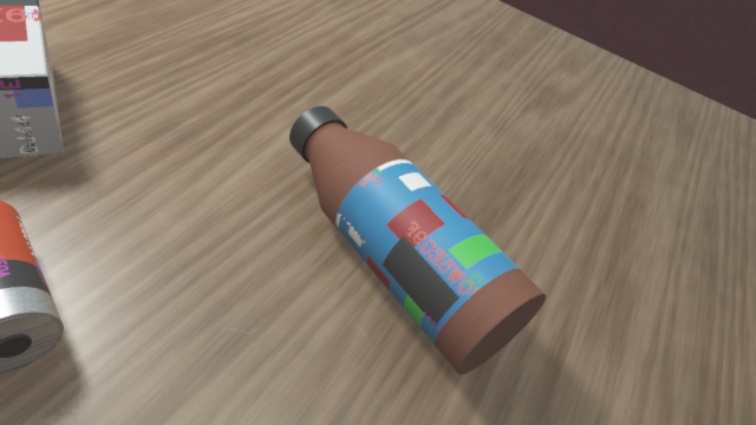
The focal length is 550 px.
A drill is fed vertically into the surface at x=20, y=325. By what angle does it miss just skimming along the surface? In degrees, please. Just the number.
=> 0
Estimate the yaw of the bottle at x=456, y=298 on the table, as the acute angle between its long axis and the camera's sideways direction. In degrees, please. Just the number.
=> 52
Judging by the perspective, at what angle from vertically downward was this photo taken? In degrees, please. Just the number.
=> 47
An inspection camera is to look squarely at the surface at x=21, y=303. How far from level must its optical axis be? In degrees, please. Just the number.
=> 66
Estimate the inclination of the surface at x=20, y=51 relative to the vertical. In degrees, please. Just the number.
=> 90
